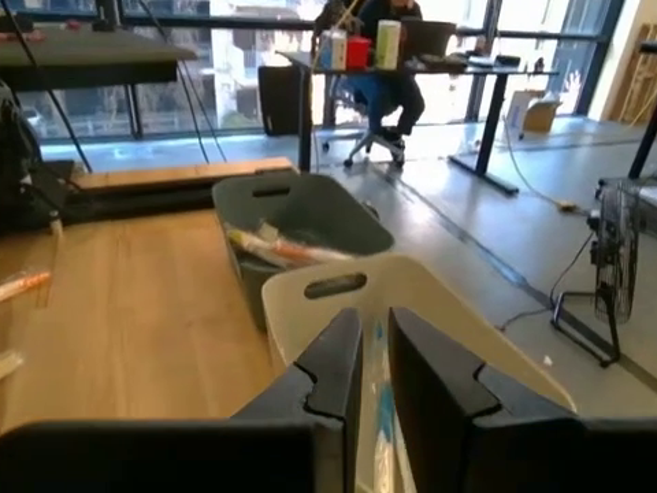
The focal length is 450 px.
Prompt: Of the point at (x=78, y=388) and the point at (x=472, y=21), which one is farther from the camera?
Response: The point at (x=472, y=21).

Prompt: I need to know which of the point at (x=232, y=95) and the point at (x=149, y=52) is farther from the camera.
Response: The point at (x=232, y=95).

Prompt: Along the viewing direction, how far away is the point at (x=196, y=88) (m)?
Response: 3.45 meters.

Prompt: Give me the depth of the point at (x=392, y=182). [m]
Response: 3.02 meters.

Prompt: Estimate how far from the lens the point at (x=600, y=263) is. [m]
Response: 1.64 meters.

Prompt: For the log: distance between the point at (x=196, y=88) and the point at (x=392, y=182) (m)?
Response: 1.72 meters.

Prompt: So how far is the point at (x=149, y=52) from the point at (x=78, y=388) (m)?
Response: 0.77 meters.

